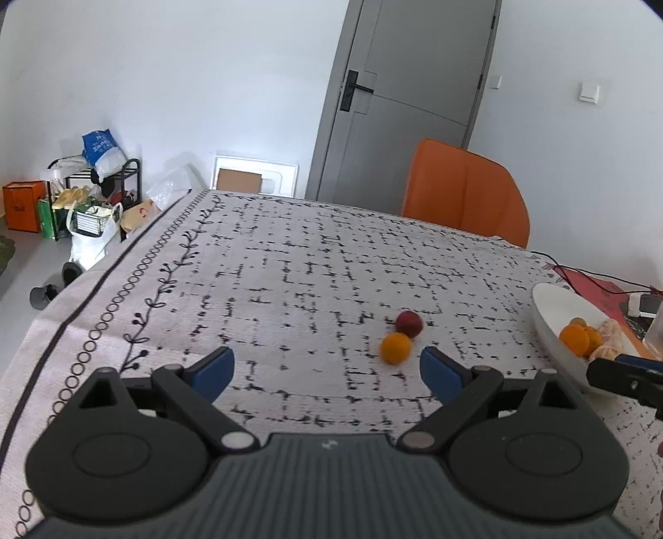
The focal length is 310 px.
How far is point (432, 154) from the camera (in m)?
0.74
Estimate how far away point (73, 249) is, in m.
1.23
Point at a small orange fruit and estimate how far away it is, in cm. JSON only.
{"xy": [397, 345], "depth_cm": 22.4}
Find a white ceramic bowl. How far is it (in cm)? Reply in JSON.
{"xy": [555, 304], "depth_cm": 33.9}
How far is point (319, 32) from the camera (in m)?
1.24
